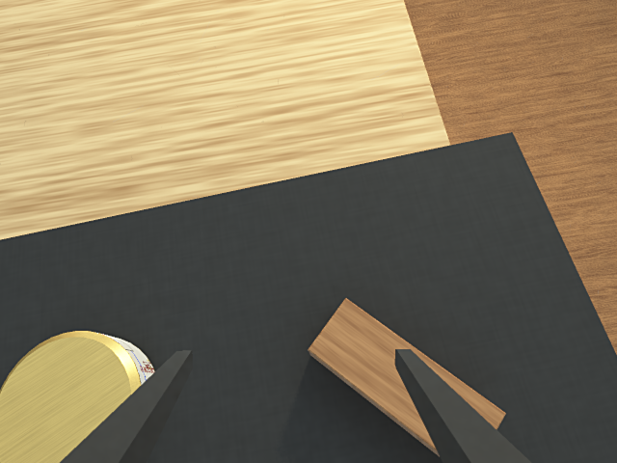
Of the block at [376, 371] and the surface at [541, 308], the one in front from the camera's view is the block at [376, 371].
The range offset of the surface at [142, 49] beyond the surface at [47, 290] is 8 cm.
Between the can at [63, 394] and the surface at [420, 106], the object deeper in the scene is the surface at [420, 106].
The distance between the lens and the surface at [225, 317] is 27 cm.
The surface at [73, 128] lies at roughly 34 cm from the camera.
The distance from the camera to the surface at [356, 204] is 30 cm.
